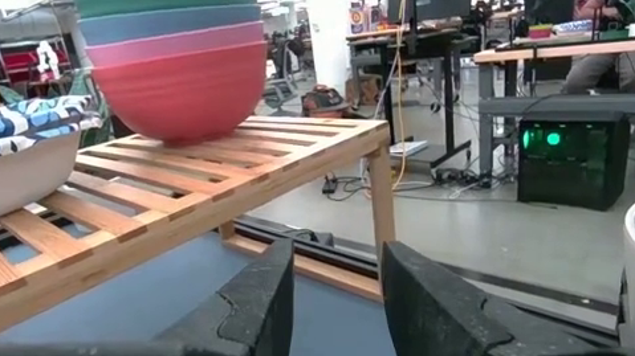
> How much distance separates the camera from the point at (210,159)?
~30.5cm
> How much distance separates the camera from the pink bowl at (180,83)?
~30.1cm
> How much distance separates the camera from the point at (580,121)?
~204.4cm
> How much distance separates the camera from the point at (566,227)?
~196.1cm
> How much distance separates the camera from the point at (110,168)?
~29.7cm
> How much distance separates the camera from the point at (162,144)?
~35.6cm
